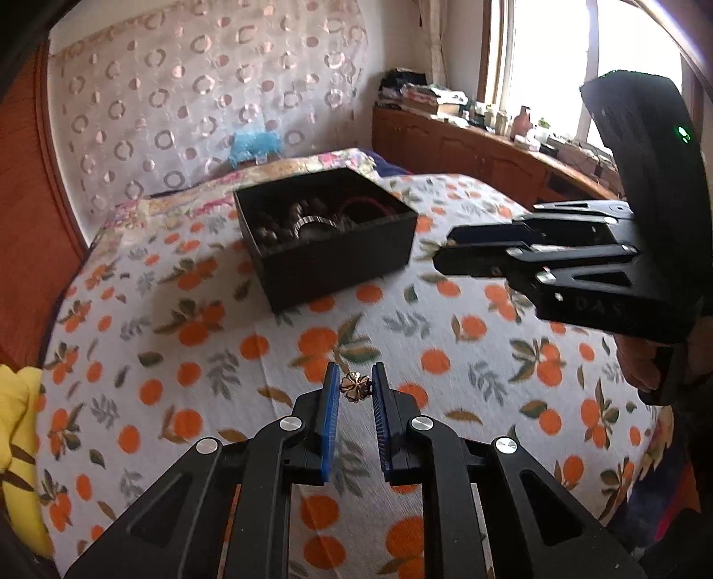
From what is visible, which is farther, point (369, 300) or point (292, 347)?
point (369, 300)

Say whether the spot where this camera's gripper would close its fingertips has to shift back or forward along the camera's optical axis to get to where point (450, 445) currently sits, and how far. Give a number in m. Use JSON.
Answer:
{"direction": "back", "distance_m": 0.066}

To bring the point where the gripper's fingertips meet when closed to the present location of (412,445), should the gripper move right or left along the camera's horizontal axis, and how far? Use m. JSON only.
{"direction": "right", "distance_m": 0.017}

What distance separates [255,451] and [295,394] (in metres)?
0.10

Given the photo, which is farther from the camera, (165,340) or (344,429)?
(165,340)

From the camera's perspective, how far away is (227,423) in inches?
5.60

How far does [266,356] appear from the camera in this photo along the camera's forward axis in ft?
0.58

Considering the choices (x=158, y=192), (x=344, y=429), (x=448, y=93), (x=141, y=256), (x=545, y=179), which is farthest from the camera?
(x=158, y=192)

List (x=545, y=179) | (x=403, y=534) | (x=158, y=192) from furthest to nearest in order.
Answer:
(x=158, y=192)
(x=545, y=179)
(x=403, y=534)

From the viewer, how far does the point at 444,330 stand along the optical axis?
0.20 metres

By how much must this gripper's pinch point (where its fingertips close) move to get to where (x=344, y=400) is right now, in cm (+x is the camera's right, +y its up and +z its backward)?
(-0.7, -2.4, -2.9)

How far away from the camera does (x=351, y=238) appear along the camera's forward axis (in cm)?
18.9

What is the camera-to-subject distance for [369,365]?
0.18 metres

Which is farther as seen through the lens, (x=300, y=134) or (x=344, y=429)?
(x=300, y=134)

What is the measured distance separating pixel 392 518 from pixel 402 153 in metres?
2.13

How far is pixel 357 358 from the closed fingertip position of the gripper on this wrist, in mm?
50

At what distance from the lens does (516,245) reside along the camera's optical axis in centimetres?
12.2

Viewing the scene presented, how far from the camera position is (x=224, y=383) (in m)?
0.16

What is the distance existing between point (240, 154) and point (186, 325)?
1.90 meters

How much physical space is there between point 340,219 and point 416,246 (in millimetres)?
82

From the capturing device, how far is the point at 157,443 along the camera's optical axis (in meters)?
0.12

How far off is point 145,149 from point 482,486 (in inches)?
86.35

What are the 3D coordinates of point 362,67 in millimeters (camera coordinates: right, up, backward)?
(46, 1818, -1534)

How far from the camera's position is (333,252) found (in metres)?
0.19

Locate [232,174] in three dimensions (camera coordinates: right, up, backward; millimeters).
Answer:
(-613, 638, -1159)

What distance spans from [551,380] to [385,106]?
227.8 cm

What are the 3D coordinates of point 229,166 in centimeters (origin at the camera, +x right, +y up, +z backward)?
(-93.0, 100.3, -167.7)
